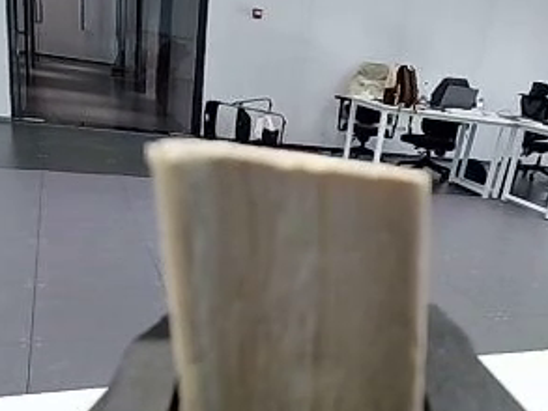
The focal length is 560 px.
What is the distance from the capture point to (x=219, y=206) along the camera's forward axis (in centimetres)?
5.7

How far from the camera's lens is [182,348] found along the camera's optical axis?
2.30 inches

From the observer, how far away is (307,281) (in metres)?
0.06

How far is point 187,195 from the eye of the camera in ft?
0.19

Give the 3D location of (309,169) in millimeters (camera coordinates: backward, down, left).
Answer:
(-56, -3, -4)

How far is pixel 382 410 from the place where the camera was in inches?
2.19

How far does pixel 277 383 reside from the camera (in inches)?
2.24

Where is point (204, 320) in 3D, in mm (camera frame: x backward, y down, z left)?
(-58, 12, 7)

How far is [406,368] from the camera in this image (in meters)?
0.06

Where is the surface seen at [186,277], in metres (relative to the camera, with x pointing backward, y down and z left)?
(-0.058, 0.007, 0.009)

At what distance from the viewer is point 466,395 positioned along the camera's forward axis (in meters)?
0.06

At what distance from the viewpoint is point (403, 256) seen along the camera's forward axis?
5.6 centimetres
